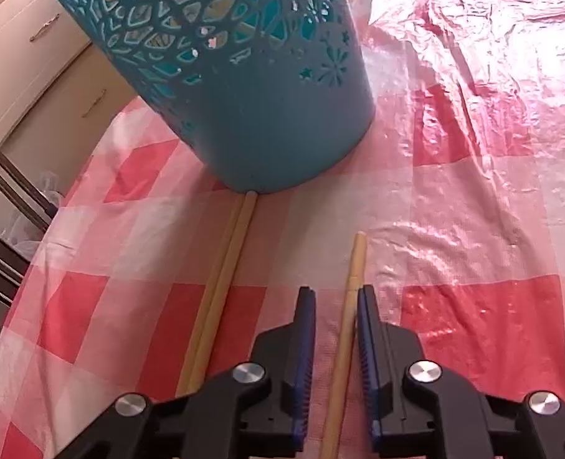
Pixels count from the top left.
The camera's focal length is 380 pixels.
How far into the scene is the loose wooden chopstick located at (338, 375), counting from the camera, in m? About 0.119 m from the camera.
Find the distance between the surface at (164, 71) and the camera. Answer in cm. Close to 13.1 cm.
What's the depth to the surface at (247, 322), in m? Around 0.150 m.
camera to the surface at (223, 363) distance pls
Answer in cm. It's about 14.3 cm away.
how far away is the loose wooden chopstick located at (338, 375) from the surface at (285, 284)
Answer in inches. Approximately 1.8 in.
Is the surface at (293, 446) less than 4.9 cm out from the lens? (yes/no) no
